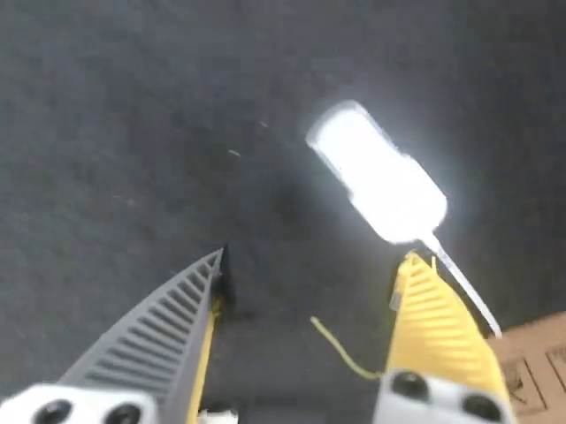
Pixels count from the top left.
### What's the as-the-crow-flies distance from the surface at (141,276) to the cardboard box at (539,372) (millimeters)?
174 mm.

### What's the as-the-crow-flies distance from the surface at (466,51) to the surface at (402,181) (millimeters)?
42 mm.

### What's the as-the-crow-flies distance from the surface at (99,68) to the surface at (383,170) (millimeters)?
87 mm.

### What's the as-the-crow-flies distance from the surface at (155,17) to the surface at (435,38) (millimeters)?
70 mm.

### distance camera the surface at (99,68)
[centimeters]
11.0 cm.

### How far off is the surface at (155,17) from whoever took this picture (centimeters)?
10.1 cm.

